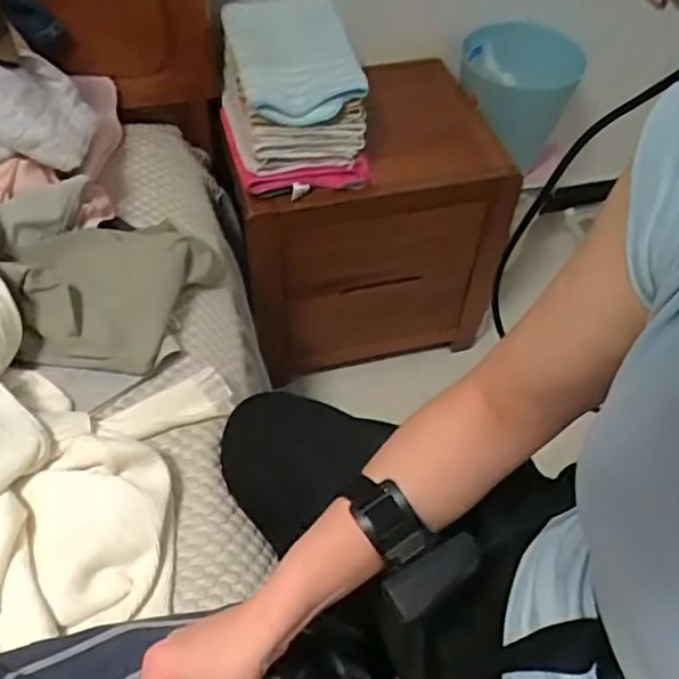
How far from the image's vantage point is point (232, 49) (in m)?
1.178

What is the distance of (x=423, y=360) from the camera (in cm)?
156.4

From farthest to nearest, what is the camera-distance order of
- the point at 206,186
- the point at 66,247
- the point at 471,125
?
the point at 471,125, the point at 206,186, the point at 66,247

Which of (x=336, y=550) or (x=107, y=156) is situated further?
(x=107, y=156)

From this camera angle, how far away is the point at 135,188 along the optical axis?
107.6 cm

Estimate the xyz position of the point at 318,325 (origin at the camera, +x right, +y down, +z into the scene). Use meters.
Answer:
(-0.043, -0.029, 1.376)

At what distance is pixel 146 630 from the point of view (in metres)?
0.569

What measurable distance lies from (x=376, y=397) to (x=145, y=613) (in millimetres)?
965

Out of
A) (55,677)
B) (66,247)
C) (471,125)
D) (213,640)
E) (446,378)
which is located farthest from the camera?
(446,378)

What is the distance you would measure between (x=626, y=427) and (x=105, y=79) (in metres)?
1.102

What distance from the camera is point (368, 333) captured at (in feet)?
4.739

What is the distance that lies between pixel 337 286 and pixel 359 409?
0.354m

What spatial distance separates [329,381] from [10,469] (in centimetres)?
93.0

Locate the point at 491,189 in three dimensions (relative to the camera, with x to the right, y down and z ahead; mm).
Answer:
(274, -270, 1228)

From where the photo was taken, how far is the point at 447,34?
138.3cm

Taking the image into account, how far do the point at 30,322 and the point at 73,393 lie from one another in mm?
105

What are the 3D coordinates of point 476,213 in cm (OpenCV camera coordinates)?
(25.4, -23.3, 126.4)

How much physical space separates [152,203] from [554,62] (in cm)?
80.8

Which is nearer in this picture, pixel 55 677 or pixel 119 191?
pixel 55 677

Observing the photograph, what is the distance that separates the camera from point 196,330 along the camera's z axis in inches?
34.98

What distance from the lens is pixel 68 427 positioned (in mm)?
701

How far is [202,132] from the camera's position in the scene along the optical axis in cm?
141.2

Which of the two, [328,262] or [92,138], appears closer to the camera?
[92,138]
